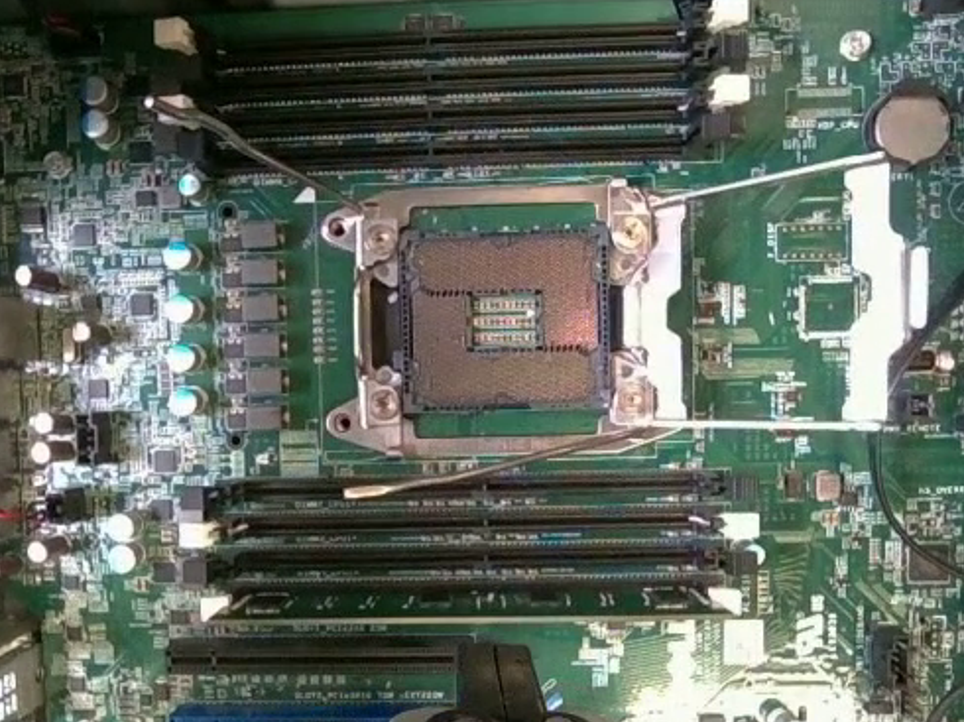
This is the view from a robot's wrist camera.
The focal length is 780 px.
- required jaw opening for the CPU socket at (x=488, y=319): 5.7 cm
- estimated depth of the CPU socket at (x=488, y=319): 21.9 cm
